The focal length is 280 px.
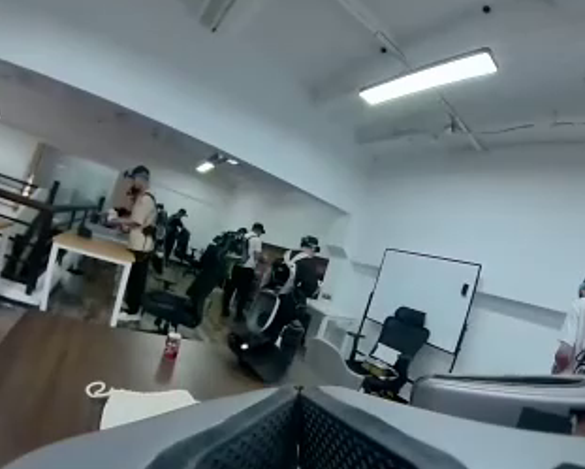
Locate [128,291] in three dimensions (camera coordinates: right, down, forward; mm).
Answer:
(-1896, 642, 2984)

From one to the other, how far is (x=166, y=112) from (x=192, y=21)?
110.5 cm

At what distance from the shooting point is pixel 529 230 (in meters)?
2.30

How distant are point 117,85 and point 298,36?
1.89m

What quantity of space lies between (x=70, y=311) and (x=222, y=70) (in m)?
3.05

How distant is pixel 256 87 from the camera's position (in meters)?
3.16

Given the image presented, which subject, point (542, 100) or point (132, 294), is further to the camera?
point (132, 294)

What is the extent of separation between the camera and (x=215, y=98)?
2913 mm

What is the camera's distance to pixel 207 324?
12.168ft

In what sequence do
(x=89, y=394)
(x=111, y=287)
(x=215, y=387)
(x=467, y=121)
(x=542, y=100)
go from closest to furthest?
1. (x=89, y=394)
2. (x=215, y=387)
3. (x=542, y=100)
4. (x=467, y=121)
5. (x=111, y=287)

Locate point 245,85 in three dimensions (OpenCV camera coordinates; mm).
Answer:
(-546, -1733, 3079)

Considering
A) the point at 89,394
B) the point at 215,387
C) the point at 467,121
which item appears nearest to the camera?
the point at 89,394

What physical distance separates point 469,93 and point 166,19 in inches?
127.21

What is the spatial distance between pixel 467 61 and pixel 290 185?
243.2 cm

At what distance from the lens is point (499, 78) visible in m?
2.09

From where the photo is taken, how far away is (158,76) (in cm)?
255.2

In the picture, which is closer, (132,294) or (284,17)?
(284,17)

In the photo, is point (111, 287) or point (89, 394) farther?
point (111, 287)

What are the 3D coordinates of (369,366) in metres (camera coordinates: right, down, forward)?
(0.737, 1.259, 2.497)

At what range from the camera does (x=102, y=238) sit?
10.205 feet

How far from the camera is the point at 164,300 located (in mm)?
2483

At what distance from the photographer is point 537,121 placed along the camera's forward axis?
7.218 feet

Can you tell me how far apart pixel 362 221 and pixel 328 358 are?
8.654 ft
